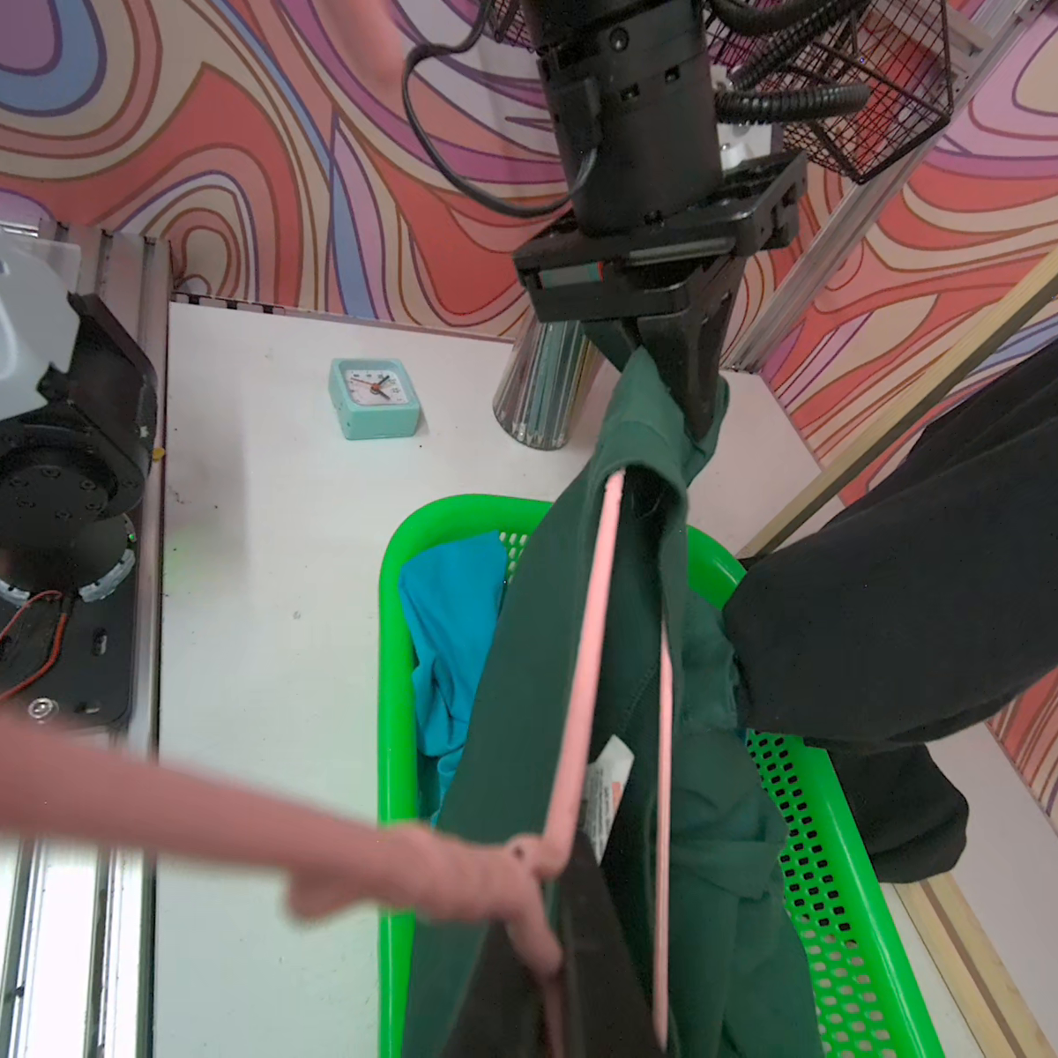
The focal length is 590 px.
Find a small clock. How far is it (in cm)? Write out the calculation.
Location: (372, 391)
Endpoints: (333, 400), (416, 395)
Span in the image = √((416 − 333)² + (400 − 395)²) = 83 px
Physical span ≈ 6.7 cm
Distance = focal length × physical span / span in the image = 590 × 6.7 / 83 = 47.6 cm
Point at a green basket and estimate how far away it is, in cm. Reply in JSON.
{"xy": [872, 1016], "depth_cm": 30.8}
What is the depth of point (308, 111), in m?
0.486
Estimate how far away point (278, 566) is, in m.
0.400
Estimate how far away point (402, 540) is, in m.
0.331
